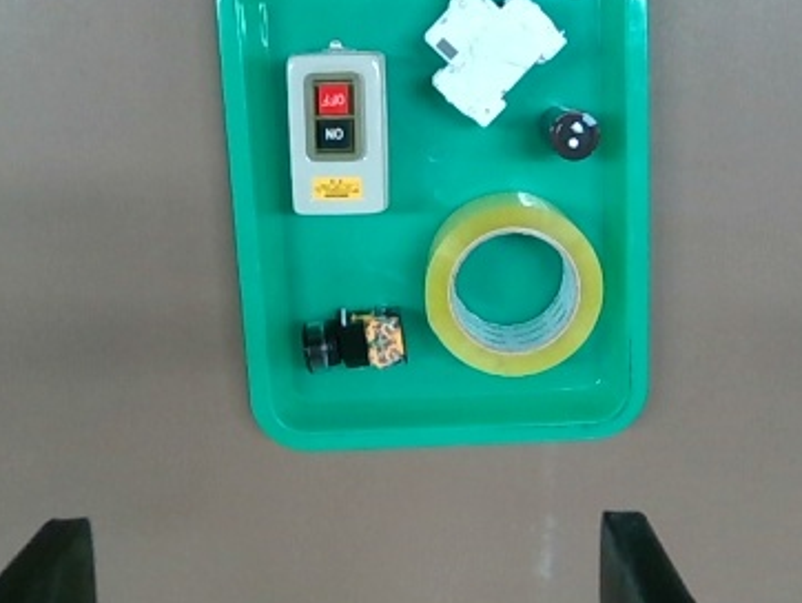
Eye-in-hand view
If the image were rotated by two quarter turns, would the tape sit on the left or right? Answer in JSON. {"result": "left"}
Would telling the robot to swing its gripper rightward in the camera frame send it toward it or away from it, with respect to the tape? Answer in JSON. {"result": "toward it"}
